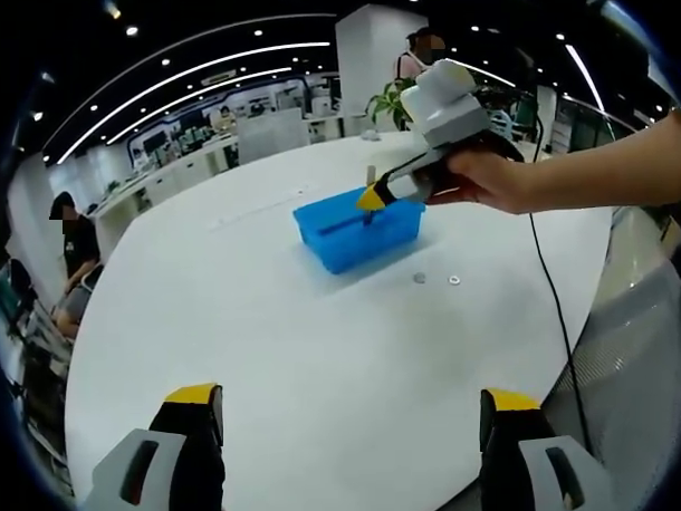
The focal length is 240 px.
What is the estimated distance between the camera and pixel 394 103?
23.22 inches

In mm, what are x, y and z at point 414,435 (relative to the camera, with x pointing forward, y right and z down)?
(148, 60, 150)

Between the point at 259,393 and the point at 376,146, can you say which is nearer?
the point at 259,393

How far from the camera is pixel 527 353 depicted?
181 millimetres

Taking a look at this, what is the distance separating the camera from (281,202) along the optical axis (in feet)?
1.715

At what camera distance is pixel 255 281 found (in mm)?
324

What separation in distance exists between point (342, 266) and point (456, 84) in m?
0.249

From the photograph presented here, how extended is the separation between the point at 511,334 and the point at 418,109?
0.828 feet

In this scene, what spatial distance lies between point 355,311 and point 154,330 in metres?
0.310

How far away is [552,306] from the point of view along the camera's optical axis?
0.709 feet

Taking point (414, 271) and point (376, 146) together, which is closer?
point (414, 271)

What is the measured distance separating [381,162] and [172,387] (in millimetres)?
731

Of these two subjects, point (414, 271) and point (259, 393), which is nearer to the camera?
point (259, 393)

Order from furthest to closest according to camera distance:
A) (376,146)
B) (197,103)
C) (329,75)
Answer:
(329,75) > (197,103) > (376,146)

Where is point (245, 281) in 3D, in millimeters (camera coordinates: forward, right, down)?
(327, -140, 37)

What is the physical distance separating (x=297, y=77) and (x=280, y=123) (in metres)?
4.251

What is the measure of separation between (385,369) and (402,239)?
201 mm

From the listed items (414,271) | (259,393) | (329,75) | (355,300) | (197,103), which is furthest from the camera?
(329,75)

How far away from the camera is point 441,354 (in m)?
0.205

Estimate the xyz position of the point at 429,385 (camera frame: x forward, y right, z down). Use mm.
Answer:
(183, 81, 119)

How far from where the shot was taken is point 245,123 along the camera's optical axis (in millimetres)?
1255

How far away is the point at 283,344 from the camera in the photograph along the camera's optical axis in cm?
23.9

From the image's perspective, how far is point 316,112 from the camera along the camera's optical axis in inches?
103.21
